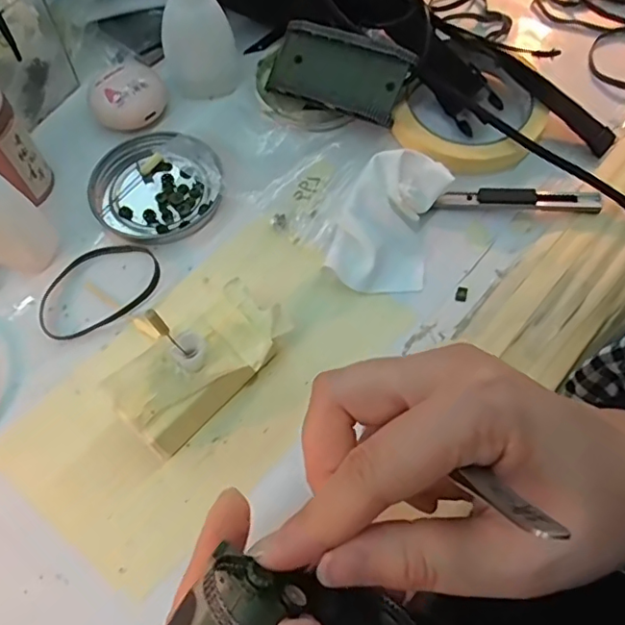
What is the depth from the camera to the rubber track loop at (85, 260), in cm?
30.9
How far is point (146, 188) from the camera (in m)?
0.331
